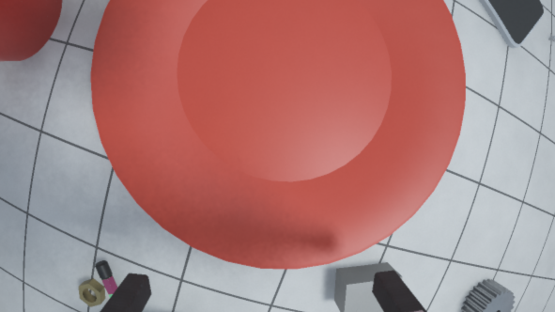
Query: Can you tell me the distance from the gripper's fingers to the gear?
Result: Around 7 inches
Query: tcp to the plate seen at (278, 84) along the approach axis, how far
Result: Around 2 inches
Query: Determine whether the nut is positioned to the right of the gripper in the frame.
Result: No
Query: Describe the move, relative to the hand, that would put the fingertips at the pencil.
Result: 4 inches to the left, 1 inch down, 2 inches forward
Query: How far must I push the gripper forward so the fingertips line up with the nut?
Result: Around 2 inches
